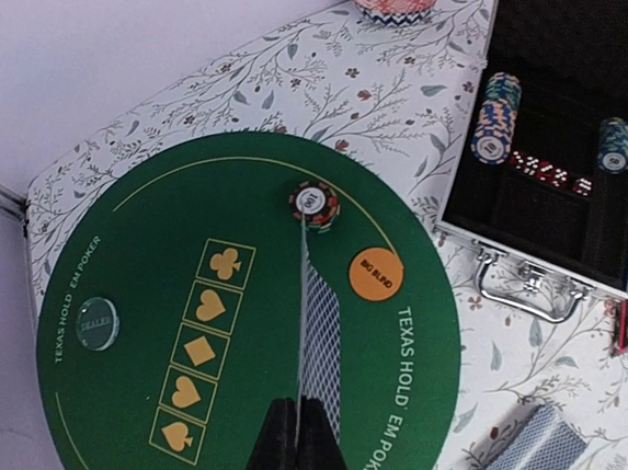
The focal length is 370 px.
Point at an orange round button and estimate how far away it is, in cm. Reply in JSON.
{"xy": [377, 267], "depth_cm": 32.9}
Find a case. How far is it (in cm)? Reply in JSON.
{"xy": [572, 23], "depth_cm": 24.5}
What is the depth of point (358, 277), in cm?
33.0
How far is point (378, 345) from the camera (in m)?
0.307
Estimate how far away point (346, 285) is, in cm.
33.3
